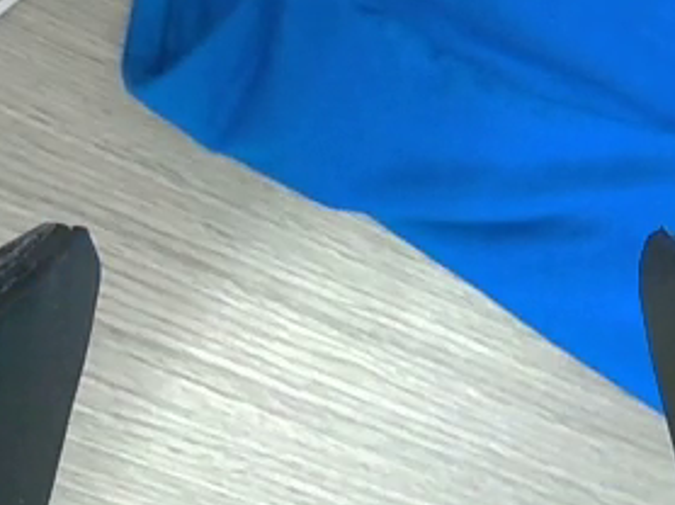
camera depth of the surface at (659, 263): 14.2cm.
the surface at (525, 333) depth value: 28.5cm.
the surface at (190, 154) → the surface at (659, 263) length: 14.7cm.
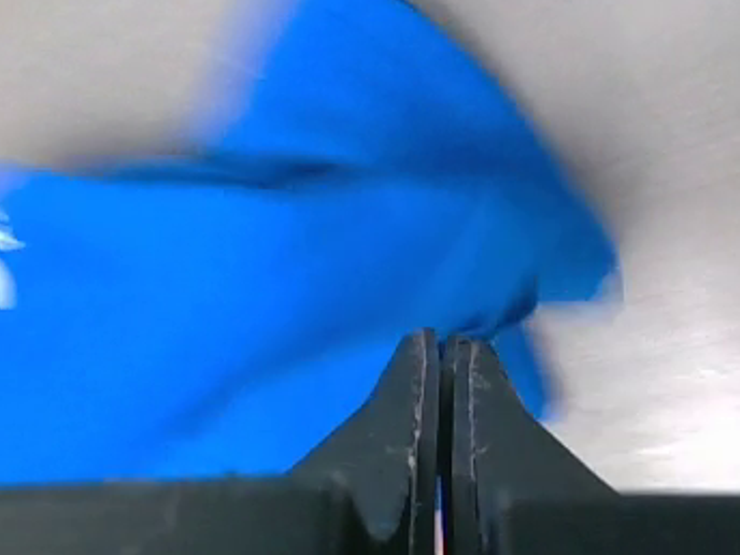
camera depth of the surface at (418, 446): 9.3cm.
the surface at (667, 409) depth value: 27.4cm.
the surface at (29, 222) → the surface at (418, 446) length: 33.4cm.
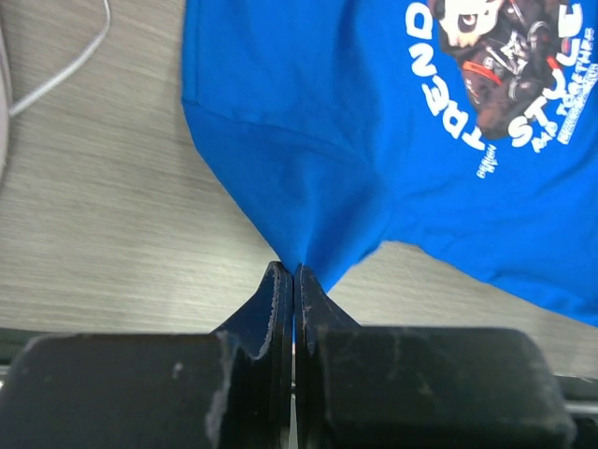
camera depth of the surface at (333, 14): 29.3cm.
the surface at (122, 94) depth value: 25.9cm.
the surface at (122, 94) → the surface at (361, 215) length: 20.2cm.
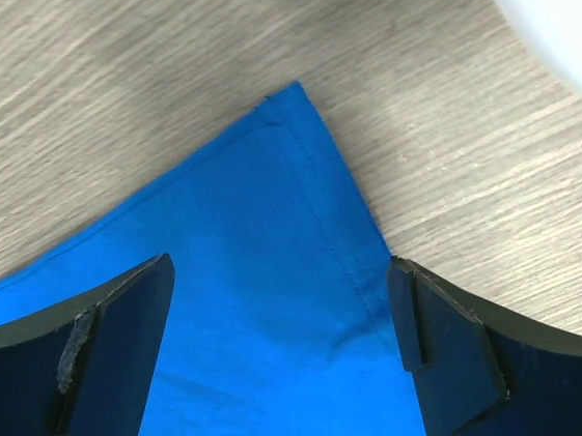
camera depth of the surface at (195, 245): 17.2cm.
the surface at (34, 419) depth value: 7.0cm.
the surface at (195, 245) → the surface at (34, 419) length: 10.5cm.
